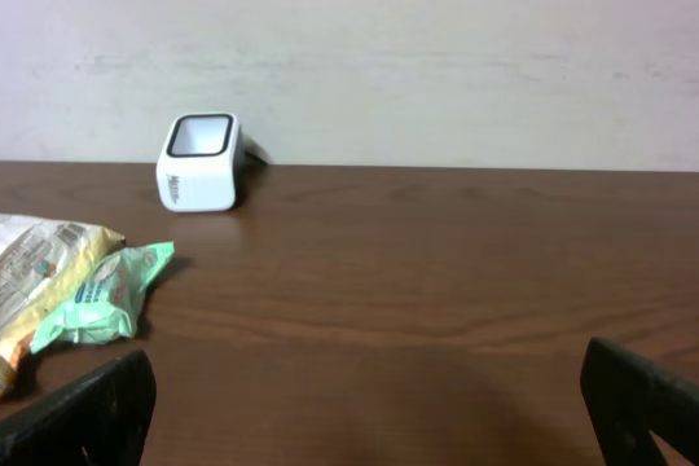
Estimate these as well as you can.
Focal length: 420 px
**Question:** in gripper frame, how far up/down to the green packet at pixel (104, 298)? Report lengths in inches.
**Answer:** Go 4.1 in down.

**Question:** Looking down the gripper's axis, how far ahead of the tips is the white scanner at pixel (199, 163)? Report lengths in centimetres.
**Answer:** I'd say 38.6 cm.

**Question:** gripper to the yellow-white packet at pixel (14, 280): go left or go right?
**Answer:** The answer is left.

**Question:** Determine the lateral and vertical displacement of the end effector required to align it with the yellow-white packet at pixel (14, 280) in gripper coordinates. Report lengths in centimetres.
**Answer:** It's 26.5 cm left and 9.5 cm down.

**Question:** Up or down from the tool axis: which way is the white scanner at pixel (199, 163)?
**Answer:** You'd move down.

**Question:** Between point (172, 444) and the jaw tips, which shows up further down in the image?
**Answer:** Point (172, 444) is further down in the image.

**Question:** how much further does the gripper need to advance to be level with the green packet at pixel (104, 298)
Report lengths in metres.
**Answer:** 0.190 m ahead.

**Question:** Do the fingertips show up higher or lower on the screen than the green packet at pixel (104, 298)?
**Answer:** In the image, the fingertips appear lower than the green packet at pixel (104, 298).

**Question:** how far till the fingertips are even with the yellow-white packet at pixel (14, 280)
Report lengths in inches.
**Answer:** About 7.9 in along the axis.

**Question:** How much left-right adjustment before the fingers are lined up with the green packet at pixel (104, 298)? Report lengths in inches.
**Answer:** Best guess: 7.6 in left.

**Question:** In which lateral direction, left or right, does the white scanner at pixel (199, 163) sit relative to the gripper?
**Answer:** Left, no doubt.

